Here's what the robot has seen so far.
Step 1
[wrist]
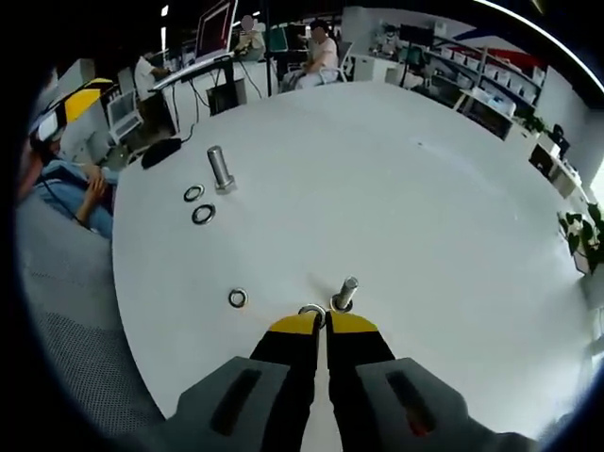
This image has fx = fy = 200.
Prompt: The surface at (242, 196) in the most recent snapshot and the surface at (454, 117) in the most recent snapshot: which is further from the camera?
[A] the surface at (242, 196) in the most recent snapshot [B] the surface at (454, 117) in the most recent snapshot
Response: B

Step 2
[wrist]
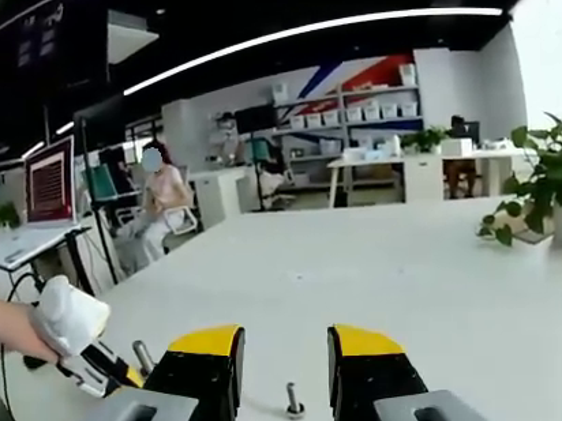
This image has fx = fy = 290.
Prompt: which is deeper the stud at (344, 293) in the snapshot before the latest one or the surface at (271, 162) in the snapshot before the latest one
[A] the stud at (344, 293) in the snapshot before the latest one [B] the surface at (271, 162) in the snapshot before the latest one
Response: B

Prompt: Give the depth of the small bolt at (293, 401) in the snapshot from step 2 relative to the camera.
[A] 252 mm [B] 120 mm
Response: A

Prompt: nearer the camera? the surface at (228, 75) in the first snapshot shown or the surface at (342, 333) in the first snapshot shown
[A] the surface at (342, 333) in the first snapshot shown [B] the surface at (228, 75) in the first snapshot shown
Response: A

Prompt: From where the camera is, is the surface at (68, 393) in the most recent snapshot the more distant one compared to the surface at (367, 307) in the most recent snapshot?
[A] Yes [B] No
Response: B

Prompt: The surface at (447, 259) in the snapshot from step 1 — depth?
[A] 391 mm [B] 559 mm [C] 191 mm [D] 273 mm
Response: C

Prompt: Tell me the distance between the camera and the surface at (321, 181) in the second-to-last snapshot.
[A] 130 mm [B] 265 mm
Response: B

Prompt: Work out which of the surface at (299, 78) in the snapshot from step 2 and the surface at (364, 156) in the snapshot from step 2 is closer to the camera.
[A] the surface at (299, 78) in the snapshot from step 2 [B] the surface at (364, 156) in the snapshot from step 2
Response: B

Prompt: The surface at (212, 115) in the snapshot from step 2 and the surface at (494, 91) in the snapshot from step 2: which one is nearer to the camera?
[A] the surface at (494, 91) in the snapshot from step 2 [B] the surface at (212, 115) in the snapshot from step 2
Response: A

